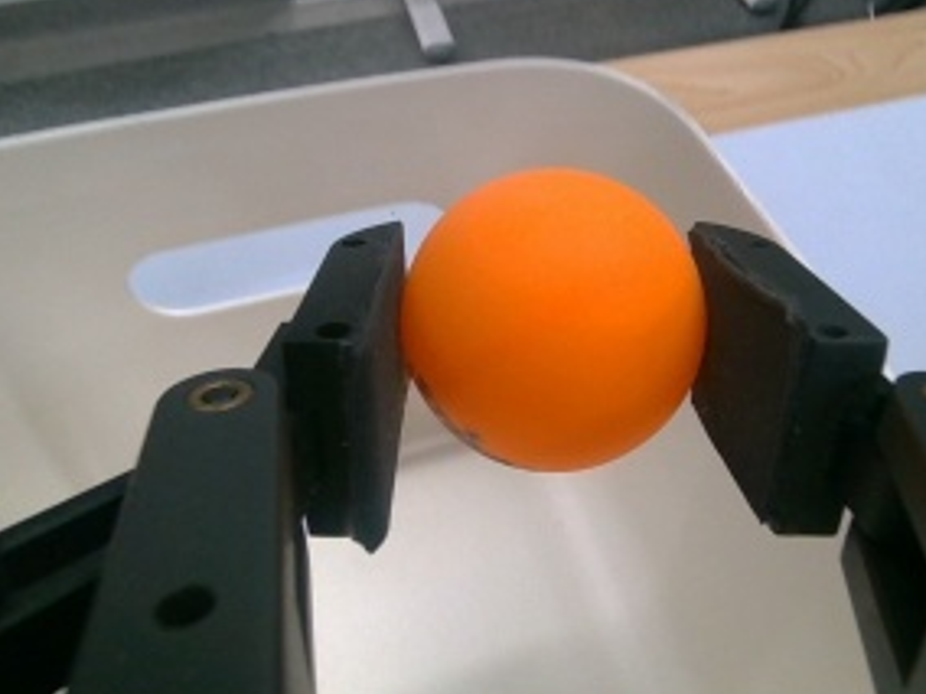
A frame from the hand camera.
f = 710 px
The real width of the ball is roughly 45mm.
